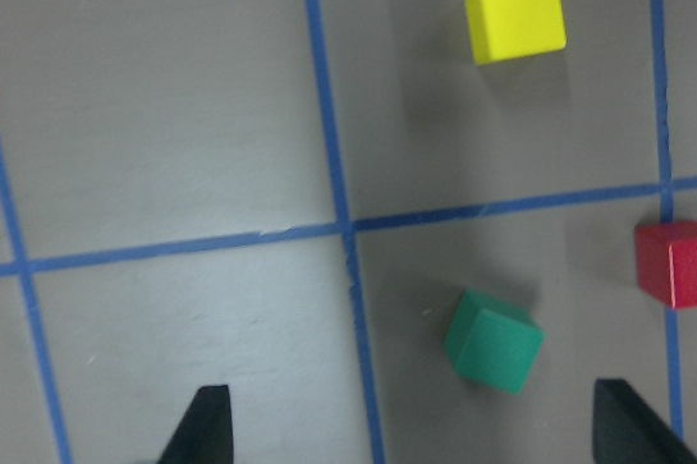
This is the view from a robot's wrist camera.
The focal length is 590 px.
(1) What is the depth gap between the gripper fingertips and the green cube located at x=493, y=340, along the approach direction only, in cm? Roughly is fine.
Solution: Close to 27 centimeters.
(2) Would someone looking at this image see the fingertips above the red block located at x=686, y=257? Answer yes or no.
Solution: No.
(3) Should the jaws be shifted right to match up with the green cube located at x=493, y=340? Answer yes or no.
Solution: yes
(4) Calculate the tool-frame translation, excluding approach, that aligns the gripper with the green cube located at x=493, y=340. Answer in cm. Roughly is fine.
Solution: Aligning the claw with the green cube located at x=493, y=340 in gripper coordinates takes 9 centimeters to the right and 9 centimeters down.
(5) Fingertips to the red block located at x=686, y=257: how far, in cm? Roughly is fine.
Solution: Around 35 centimeters to the red block located at x=686, y=257.
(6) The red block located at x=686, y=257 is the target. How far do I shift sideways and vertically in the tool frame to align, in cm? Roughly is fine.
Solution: To center the red block located at x=686, y=257 on the tool axis, the gripper moves 23 centimeters to the right and 3 centimeters down.
